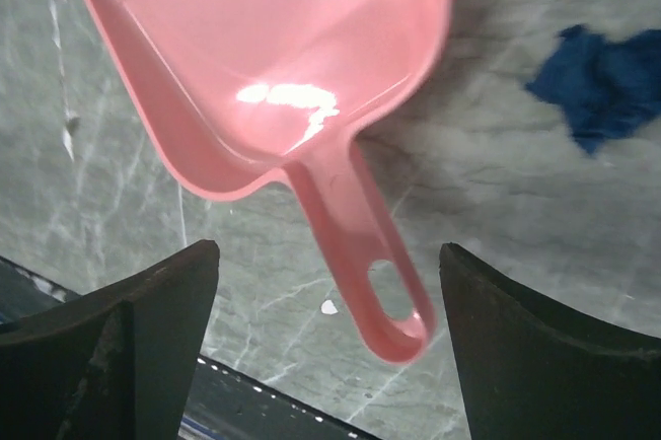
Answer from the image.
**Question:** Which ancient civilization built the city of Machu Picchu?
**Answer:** The Inca

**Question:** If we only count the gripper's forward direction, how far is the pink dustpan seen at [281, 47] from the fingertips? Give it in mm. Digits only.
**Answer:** 81

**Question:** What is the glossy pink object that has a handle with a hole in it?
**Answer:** A dustpan

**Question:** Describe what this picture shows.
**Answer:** A pink dustpan lies on a grey, marbled surface near a crumpled dark blue scrap, with two dark gripper fingers reaching in from the lower corners.

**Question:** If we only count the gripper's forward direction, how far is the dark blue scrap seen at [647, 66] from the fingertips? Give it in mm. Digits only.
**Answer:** 27

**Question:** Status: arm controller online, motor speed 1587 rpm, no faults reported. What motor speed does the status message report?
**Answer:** 1587 rpm

